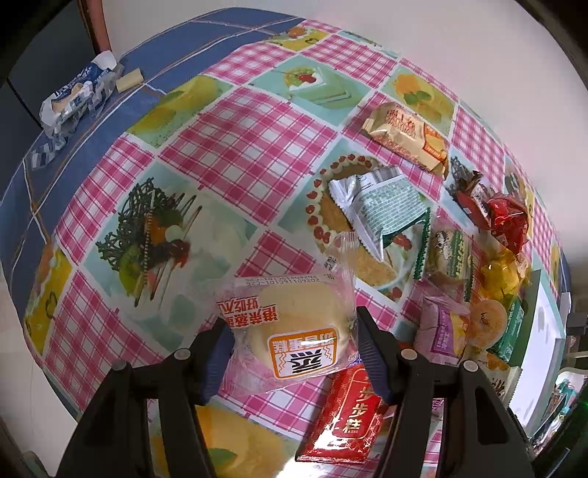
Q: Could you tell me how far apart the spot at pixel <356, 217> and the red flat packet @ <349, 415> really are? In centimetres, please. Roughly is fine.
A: roughly 15 cm
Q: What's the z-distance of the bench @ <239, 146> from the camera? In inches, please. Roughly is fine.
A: roughly 7 in
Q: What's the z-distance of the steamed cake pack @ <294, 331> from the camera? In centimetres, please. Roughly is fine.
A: roughly 10 cm
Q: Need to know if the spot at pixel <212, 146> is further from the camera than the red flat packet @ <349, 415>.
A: yes
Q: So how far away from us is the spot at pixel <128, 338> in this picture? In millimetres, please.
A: roughly 127 mm
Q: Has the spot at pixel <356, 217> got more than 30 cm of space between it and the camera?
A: no
